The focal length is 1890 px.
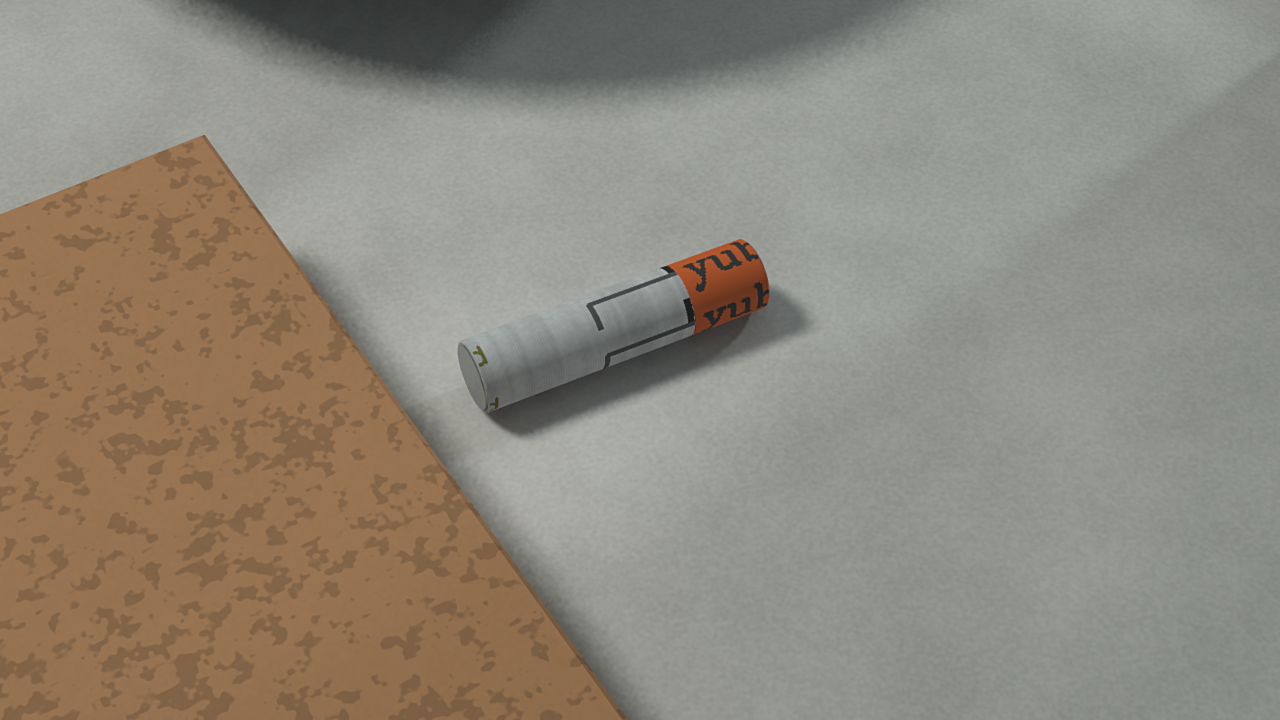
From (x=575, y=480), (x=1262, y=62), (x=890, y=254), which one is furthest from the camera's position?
(x=1262, y=62)

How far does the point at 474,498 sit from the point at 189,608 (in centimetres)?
4.8

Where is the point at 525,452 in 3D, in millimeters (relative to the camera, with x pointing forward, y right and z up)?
(256, -15, -13)

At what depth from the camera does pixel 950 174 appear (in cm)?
29.3

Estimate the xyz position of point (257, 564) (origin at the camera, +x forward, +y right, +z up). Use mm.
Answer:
(218, -44, -24)

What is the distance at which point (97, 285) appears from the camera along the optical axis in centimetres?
24.7

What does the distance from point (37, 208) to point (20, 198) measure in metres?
0.034

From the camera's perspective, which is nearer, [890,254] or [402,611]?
[402,611]

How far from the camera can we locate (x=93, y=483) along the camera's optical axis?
22.6 cm

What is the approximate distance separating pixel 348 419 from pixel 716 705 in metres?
0.057

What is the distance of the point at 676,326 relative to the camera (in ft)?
0.863

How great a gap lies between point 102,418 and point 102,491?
0.037 ft

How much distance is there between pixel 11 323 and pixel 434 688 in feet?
0.258

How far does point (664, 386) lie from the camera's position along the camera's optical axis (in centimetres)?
26.4

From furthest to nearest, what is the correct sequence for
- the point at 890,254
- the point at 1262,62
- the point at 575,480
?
the point at 1262,62 > the point at 890,254 > the point at 575,480

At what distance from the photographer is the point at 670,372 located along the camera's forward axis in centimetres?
26.6

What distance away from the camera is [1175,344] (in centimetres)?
27.0

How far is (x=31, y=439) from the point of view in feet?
0.755

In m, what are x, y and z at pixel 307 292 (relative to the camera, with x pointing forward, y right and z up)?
(0.247, -0.043, 0.009)

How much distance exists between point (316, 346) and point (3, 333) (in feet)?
0.131

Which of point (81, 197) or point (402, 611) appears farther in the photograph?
point (81, 197)

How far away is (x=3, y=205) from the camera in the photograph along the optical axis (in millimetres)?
286
